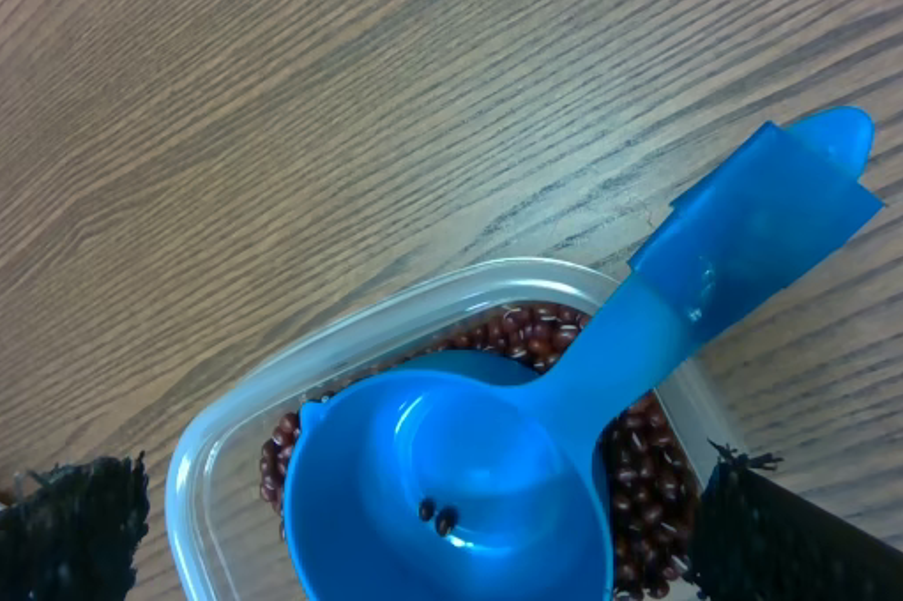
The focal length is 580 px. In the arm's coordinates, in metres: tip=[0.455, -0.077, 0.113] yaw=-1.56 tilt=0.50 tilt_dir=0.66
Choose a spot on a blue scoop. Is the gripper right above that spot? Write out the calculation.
Blue scoop: at (451, 439)
Where the gripper would land: (535, 365)
Gap right in the image ≈ -0.022 m
Gap up in the image ≈ -0.019 m
Image right, in the arm's axes = (cos(yaw), sin(yaw)) = (cos(-1.56), sin(-1.56)) = (0.011, -1.000)
Image up, in the arm's axes = (-sin(yaw), cos(yaw)) = (1.000, 0.011)
Move = gap right × image right + gap up × image up = -0.022 × (0.011, -1.000) + (-0.019) × (1.000, 0.011) = (-0.019, 0.022) m
Target = tip + move = (0.455, -0.077) + (-0.019, 0.022) = (0.436, -0.055) m
Length of the move = √((-0.019)² + 0.022²) = 0.029 m
Lined up (within 0.02 m)? 0.029 ≥ 0.02, so no
